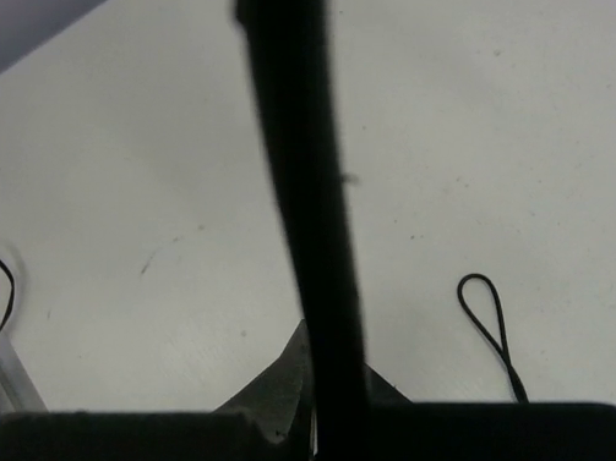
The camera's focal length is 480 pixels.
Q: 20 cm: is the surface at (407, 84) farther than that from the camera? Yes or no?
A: yes
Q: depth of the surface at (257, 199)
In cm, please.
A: 38.4 cm
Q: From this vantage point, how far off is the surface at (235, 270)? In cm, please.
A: 36.7 cm
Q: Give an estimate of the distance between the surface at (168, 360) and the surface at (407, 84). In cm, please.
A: 28.8 cm
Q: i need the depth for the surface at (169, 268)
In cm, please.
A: 37.5 cm
